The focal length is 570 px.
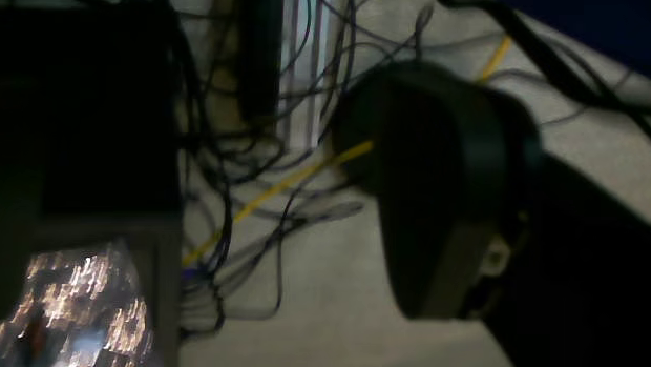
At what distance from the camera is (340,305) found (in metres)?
0.542

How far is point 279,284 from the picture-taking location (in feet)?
1.695

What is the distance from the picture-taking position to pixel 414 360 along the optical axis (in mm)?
590

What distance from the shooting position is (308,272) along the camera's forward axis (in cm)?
51.7

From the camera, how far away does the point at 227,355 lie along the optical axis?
0.542m

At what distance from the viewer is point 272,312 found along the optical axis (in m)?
0.530

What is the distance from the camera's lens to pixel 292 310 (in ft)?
1.750
